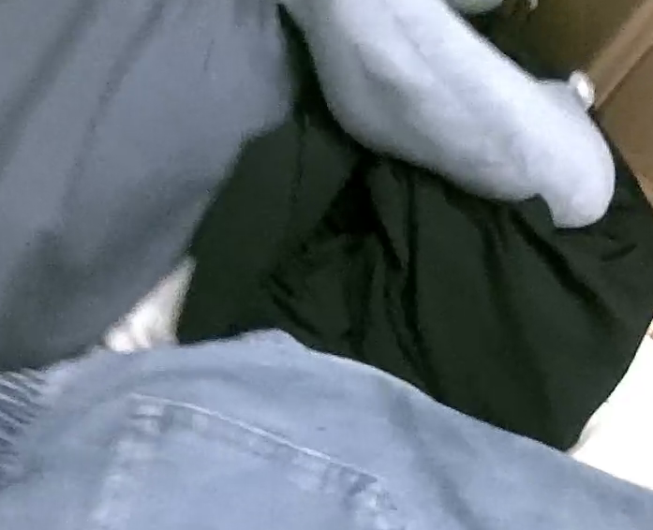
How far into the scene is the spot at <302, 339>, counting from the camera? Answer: 37.5 cm
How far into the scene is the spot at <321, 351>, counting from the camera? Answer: 37.1 cm
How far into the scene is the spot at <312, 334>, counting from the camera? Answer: 37.5 cm
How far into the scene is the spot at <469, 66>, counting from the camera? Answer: 33.3 cm
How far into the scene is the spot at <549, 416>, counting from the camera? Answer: 36.5 cm
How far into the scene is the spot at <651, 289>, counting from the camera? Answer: 37.1 cm
